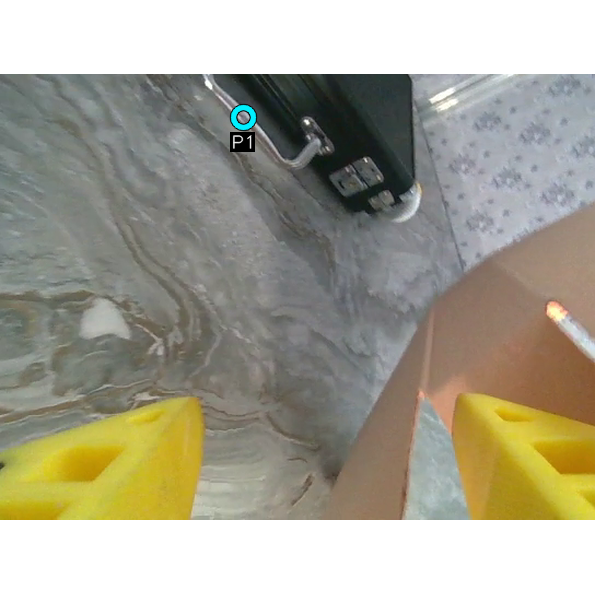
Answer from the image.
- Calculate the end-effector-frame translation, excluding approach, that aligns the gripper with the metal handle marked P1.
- Left 0.057 meters; up 0.032 meters
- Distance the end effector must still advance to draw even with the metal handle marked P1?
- 0.239 meters
